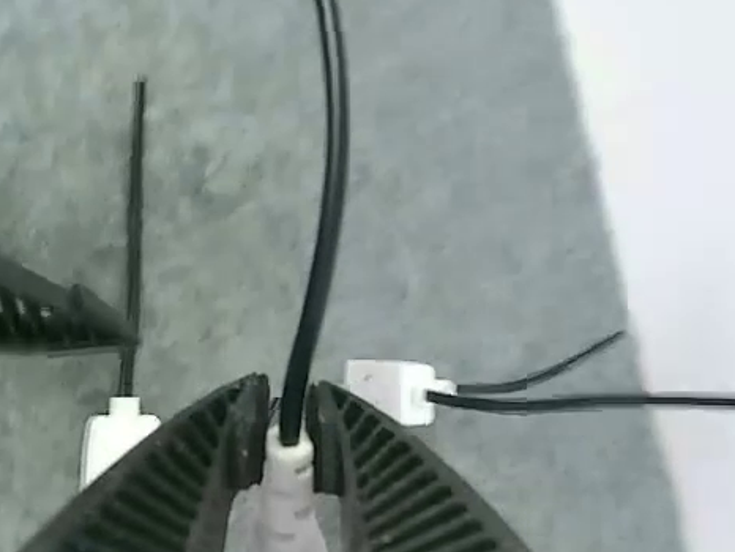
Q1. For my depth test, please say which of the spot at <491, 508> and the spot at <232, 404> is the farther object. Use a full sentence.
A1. Seen from the camera, of the spot at <491, 508> and the spot at <232, 404> the further one is the spot at <232, 404>.

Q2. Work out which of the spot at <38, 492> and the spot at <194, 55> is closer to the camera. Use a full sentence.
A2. Of the two, the spot at <38, 492> and the spot at <194, 55>, the one nearest the camera is the spot at <38, 492>.

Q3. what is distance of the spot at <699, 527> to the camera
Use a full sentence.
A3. The distance between the lens and the spot at <699, 527> is 47.2 cm.

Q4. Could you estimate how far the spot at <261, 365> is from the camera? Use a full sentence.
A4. The camera is separated from the spot at <261, 365> by 32.9 cm.

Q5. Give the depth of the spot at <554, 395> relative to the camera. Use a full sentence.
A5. The photo places the spot at <554, 395> at a depth of 43.4 cm.

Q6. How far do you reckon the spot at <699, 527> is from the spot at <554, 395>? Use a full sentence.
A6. The segment joining the spot at <699, 527> and the spot at <554, 395> has a length of 14.4 cm.

